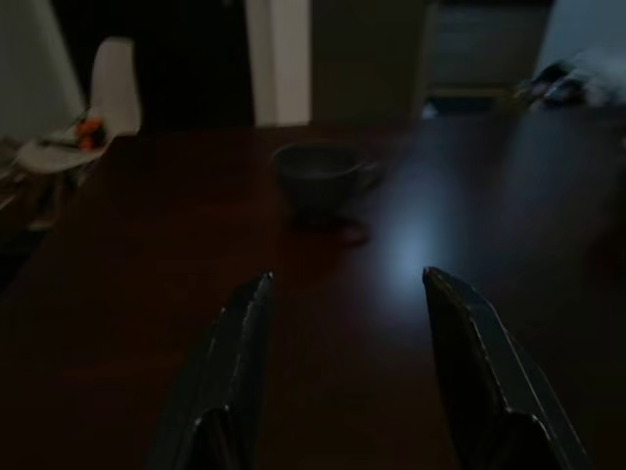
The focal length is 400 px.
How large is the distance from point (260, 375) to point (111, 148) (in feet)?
2.116

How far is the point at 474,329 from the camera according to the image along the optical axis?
79 mm

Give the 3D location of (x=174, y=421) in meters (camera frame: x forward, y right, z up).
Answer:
(0.064, -0.023, -0.030)

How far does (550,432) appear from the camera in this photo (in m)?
0.062

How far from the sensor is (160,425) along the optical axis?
0.207 feet

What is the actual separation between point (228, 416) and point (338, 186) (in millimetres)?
326

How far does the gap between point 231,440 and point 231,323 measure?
0.022 metres

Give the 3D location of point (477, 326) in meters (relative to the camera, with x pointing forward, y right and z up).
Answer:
(0.079, 0.032, -0.018)

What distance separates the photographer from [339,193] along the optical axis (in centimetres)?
38.9

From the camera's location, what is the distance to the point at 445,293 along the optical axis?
9.3 cm

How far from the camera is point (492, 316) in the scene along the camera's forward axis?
3.22 inches

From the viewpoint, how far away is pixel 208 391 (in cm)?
6.8

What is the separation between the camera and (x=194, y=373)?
71 millimetres

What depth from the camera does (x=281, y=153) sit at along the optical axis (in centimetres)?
42.6

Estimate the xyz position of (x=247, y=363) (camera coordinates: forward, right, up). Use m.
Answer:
(0.076, -0.013, -0.025)
